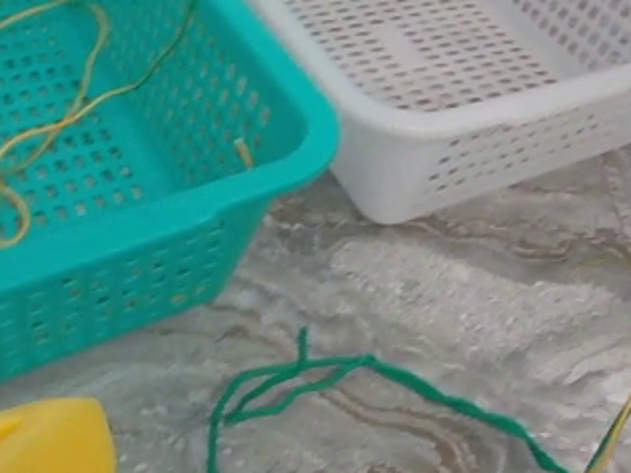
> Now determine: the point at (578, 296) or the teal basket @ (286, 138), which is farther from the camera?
the point at (578, 296)
